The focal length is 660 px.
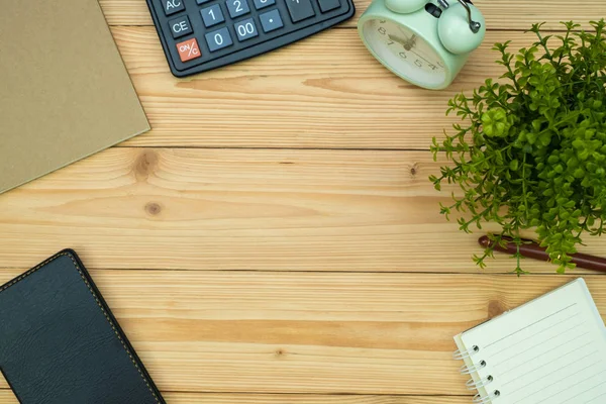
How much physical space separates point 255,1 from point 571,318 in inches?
19.3

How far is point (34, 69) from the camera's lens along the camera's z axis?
0.71 m

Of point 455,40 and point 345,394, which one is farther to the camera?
point 345,394

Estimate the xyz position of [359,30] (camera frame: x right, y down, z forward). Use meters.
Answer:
(0.06, -0.18, 0.70)

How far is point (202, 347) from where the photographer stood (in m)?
0.74

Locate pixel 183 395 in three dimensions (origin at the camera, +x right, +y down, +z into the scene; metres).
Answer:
(-0.13, 0.22, 0.74)

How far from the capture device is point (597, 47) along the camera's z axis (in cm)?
56

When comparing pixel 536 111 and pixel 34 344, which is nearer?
pixel 536 111

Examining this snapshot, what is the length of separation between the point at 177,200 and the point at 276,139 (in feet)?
0.43

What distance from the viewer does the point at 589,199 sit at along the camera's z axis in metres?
0.56

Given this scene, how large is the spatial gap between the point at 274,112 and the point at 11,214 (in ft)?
1.03

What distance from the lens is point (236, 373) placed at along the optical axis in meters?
0.74

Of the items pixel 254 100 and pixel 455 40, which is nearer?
pixel 455 40

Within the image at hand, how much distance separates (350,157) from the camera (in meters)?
0.73

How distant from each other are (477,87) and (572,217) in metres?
0.23

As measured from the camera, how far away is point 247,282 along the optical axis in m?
0.74

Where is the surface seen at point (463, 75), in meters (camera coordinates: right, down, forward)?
(0.18, -0.14, 0.73)

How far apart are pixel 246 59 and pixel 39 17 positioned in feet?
0.74

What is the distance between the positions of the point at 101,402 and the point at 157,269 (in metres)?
0.16

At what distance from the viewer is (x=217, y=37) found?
2.33ft

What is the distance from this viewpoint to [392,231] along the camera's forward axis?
737 mm
